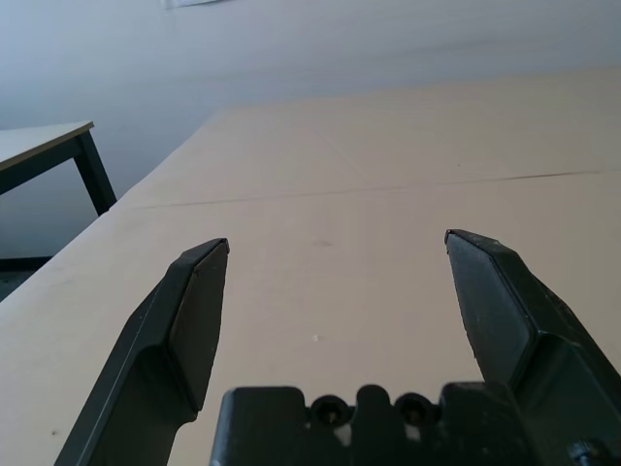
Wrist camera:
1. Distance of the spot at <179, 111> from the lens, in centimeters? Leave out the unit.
107.2
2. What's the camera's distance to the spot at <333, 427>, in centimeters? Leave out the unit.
5.9
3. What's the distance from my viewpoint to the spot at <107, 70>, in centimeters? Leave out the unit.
105.0
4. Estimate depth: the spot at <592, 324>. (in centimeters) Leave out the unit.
23.2
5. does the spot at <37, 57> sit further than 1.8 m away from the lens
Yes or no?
No.
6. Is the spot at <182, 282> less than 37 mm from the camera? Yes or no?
No.
